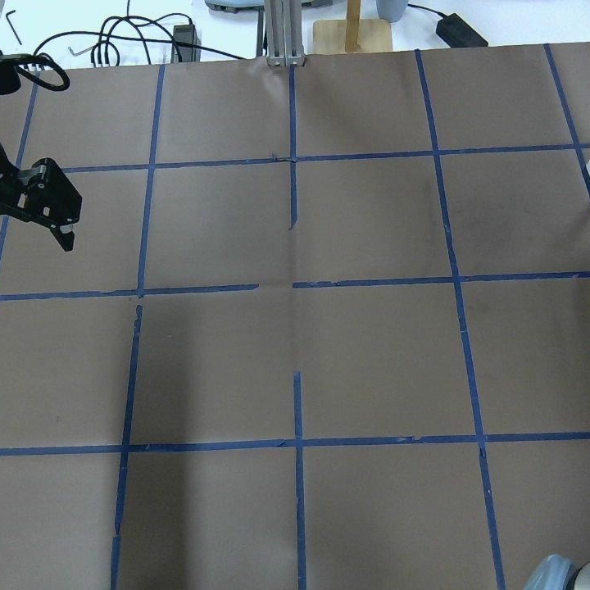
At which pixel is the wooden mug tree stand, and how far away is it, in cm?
(353, 34), 114.2 cm
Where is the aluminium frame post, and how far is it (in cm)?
(283, 19), 97.2 cm
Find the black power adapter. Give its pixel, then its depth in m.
(456, 33), 1.157 m
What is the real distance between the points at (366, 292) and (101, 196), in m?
0.480
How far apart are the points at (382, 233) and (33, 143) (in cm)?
64.5
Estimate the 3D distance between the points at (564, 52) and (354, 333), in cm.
67.5
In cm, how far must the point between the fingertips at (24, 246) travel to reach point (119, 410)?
33.0
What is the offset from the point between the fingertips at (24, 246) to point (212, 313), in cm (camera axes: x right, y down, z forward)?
15.1, 7.7, 30.0
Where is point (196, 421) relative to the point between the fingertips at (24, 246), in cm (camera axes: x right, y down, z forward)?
13.6, 22.6, 23.4
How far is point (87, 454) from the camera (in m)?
0.797
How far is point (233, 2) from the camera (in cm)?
122.3
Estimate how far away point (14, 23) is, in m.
1.277
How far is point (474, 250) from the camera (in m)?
0.896
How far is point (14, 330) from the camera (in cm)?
87.7
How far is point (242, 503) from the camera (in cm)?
75.6
